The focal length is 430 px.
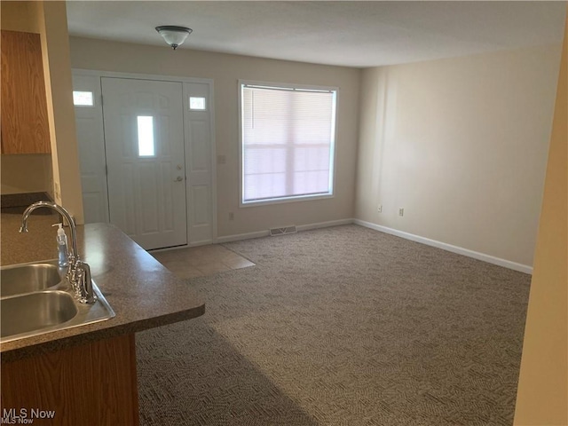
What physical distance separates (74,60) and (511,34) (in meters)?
4.29

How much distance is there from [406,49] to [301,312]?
3.14 meters

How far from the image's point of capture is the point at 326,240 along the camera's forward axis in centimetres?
603

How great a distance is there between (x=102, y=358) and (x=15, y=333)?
1.51 ft

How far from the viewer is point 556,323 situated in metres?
0.69

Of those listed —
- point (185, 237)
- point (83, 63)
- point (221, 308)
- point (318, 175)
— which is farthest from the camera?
point (318, 175)

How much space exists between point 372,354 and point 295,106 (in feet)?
13.5

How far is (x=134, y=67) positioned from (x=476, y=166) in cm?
416

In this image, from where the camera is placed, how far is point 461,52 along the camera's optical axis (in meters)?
4.94

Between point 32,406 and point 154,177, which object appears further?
point 154,177

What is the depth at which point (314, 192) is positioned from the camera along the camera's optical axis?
670 cm

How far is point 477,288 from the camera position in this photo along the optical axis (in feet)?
14.0

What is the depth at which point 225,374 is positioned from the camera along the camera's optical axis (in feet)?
8.92

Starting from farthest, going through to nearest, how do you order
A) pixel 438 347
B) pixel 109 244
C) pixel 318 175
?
pixel 318 175
pixel 438 347
pixel 109 244

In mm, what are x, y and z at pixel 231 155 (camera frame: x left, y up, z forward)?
(700, 759, 5688)

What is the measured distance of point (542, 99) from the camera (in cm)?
446

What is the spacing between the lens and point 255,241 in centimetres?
588

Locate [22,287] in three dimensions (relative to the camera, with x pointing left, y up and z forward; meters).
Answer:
(1.22, -0.35, 2.00)

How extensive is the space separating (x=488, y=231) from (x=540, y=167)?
0.95m

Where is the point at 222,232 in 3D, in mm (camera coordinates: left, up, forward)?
(836, -271, 5816)

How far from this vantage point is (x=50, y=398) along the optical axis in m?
1.49

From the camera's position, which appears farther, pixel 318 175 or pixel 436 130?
pixel 318 175
